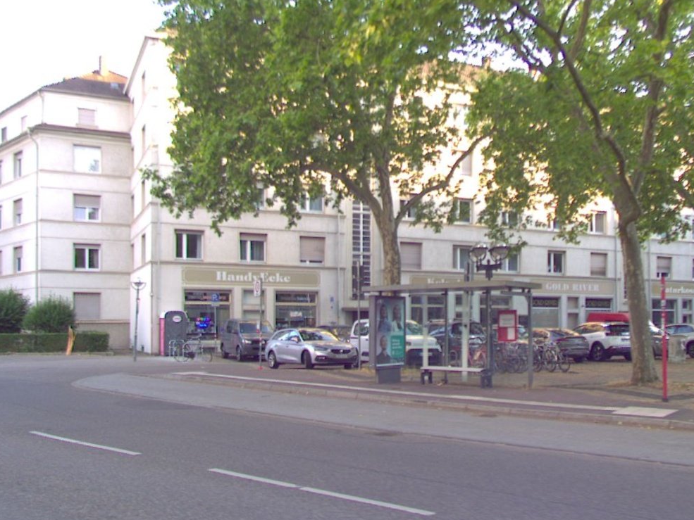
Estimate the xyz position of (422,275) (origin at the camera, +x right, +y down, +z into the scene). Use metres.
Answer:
(4.70, 0.97, 43.75)

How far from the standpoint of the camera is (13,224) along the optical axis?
47.1 meters

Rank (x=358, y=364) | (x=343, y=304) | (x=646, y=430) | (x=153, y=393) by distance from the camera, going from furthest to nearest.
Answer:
(x=343, y=304)
(x=358, y=364)
(x=153, y=393)
(x=646, y=430)

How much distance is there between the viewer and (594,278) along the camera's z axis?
49.5 metres

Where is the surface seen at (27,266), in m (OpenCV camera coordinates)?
(-19.92, 0.45, 44.78)

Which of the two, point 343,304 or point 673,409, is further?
point 343,304

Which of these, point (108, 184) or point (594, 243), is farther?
point (594, 243)

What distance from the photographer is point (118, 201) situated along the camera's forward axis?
4572 cm

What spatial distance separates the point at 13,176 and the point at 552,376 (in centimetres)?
3968

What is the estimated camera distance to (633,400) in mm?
13871

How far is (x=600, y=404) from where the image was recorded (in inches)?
523

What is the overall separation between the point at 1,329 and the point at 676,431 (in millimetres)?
37524

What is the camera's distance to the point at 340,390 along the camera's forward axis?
1677 cm

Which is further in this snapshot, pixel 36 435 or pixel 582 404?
pixel 582 404

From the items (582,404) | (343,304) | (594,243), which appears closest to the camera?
(582,404)

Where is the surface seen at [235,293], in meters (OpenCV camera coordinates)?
(-6.10, 1.81, 38.97)

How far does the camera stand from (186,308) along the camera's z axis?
38.1 m

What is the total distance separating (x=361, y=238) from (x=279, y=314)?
6.85m

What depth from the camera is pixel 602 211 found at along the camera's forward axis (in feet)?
165

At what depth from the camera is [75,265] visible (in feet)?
157

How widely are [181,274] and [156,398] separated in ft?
72.5

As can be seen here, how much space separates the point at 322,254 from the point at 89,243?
1505 cm

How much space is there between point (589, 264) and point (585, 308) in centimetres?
307
